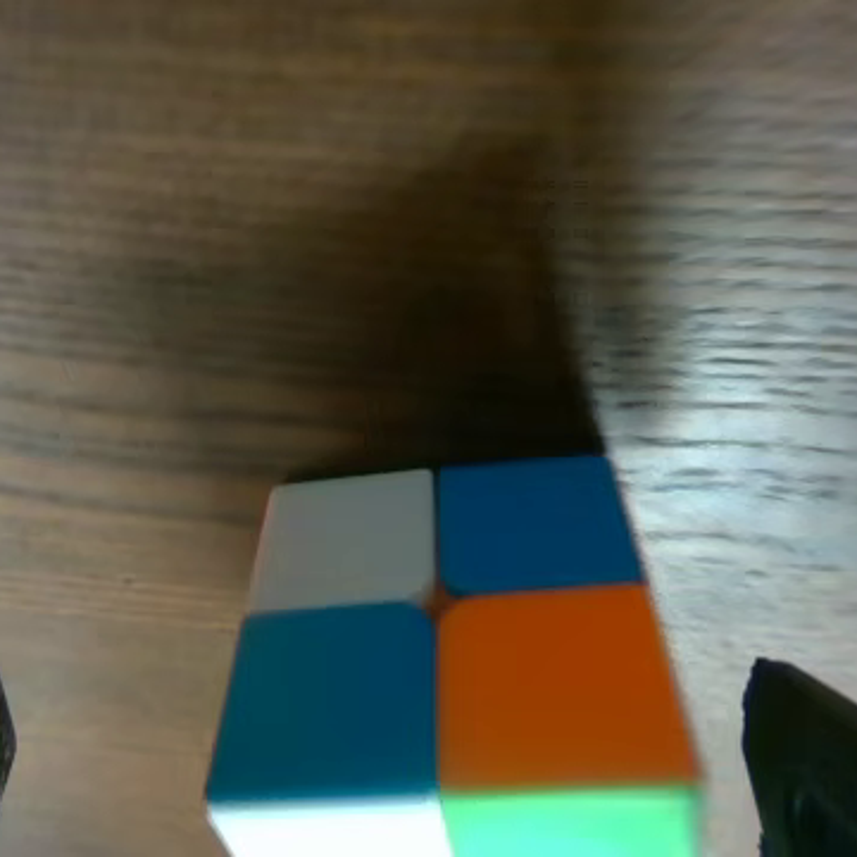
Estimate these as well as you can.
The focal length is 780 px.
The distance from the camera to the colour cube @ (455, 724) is 80 mm.
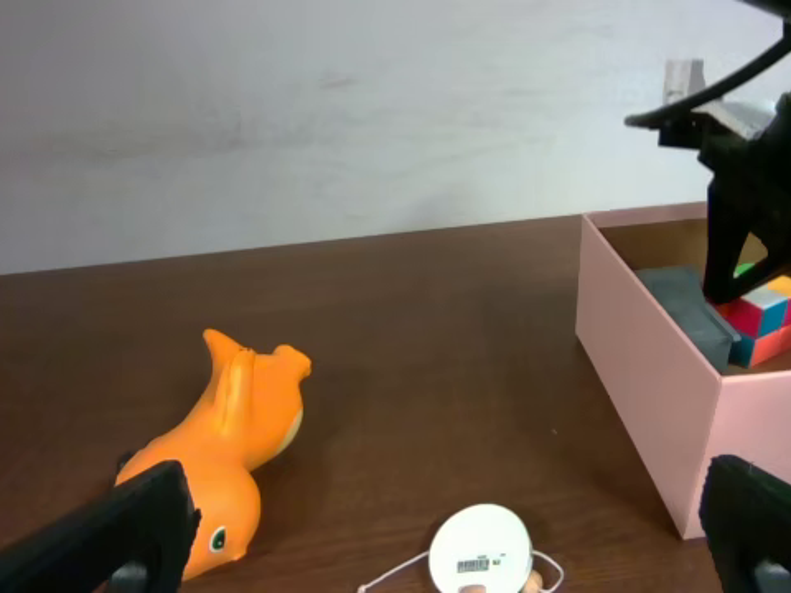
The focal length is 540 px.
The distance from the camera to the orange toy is 278 mm.
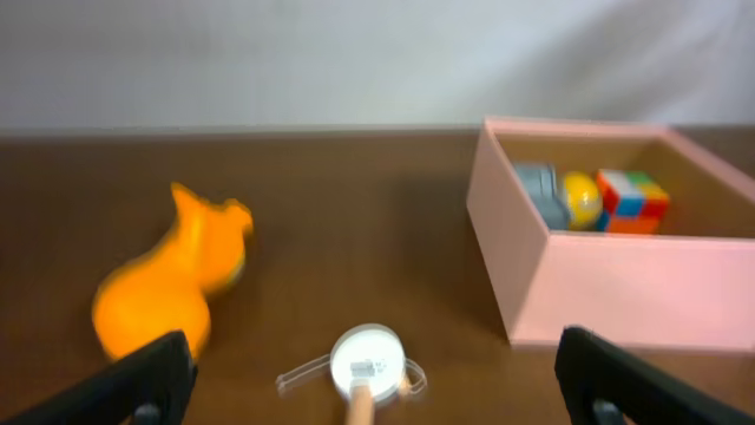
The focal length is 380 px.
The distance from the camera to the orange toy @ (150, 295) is 235 mm.
